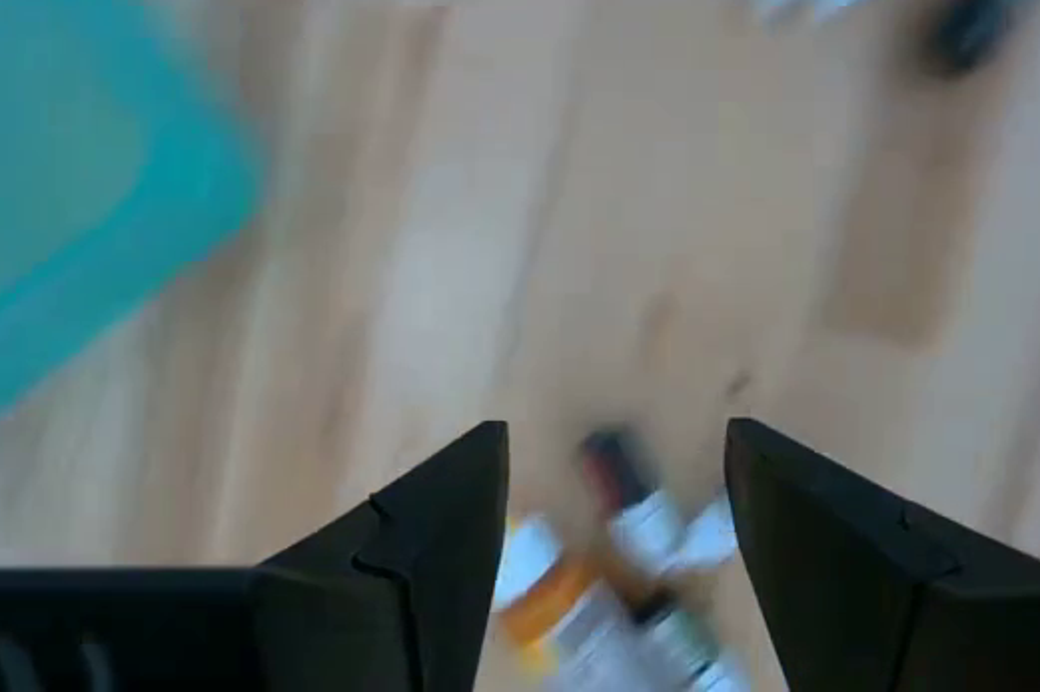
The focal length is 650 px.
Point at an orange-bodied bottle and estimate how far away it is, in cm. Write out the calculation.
Pixel: (565, 623)
Edge pixels: (518, 649), (612, 593)
Apparent size = sqrt((612 - 518)**2 + (649 - 593)**2) = 109 px
Real size ~ 3.3 cm
Distance = focal length * real size / apparent size = 650 * 3.3 / 109 = 19.7 cm
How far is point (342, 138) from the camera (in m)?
0.212
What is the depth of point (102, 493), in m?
0.233
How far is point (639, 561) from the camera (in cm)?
21.6
